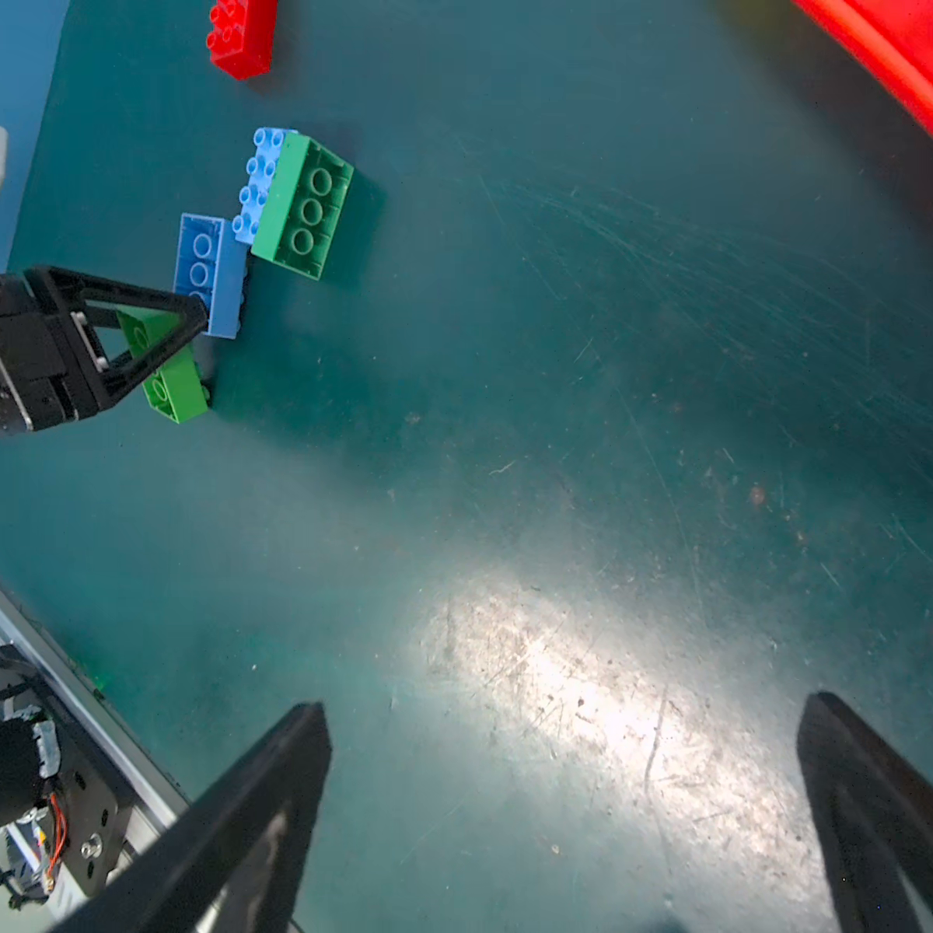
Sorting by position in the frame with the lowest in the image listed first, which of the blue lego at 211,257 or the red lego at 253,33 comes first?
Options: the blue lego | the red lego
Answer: the blue lego
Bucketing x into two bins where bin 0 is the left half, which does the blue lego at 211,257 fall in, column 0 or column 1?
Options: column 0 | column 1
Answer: column 0
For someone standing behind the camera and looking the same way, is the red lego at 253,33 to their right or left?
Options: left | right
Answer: left
